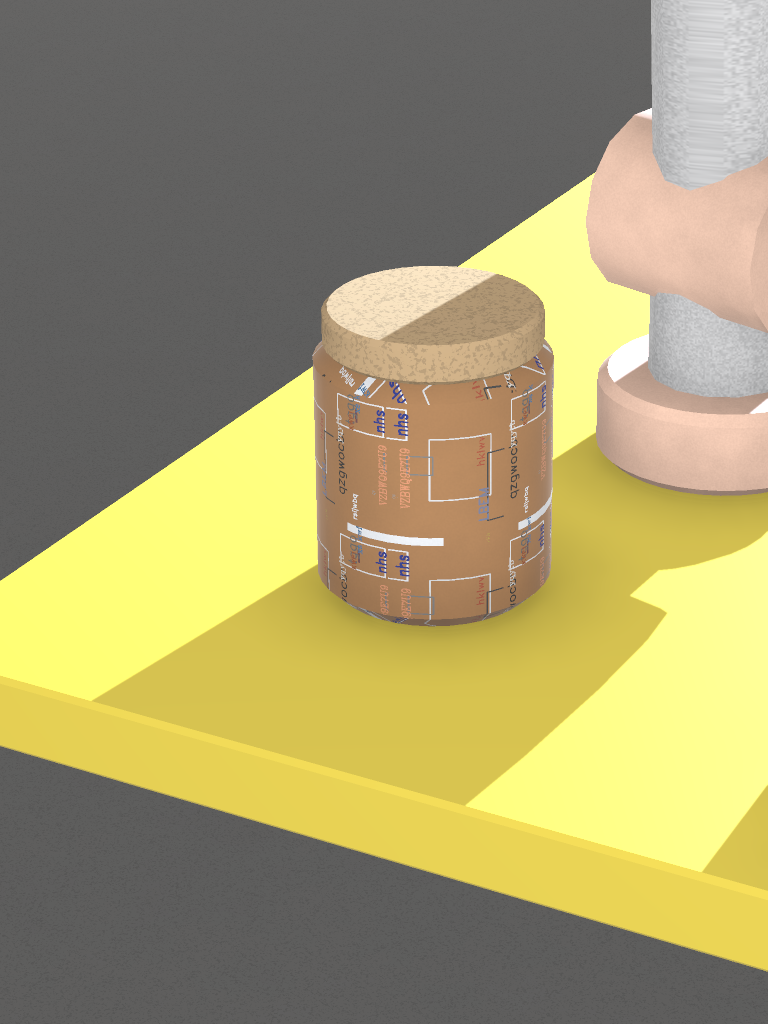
Less than 30in from the camera: is that where the jar at pixel 433,444 is?
Answer:
No
Depth of the spot at pixel 389,108 from the viewer in inches?
Answer:
Maybe 160.1in.
Distance, the jar at pixel 433,444 to the spot at pixel 728,206 in inches?
Answer:
It's about 6.7in.
Does the spot at pixel 480,64 appear deeper in the image than the spot at pixel 765,168?
Answer:
Yes
Please tell me the depth of the spot at pixel 421,509 as seen from the camera. In inches, please.
Answer:
Close to 40.3in.
Give me the depth of the spot at pixel 330,840. In inches, please.
Answer:
About 38.3in.
Is the spot at pixel 728,206 less than 70in out from the lens?
Answer:
Yes
What's the distance from my viewpoint to the spot at pixel 760,142 in inches?
Answer:
Its depth is about 43.3in.
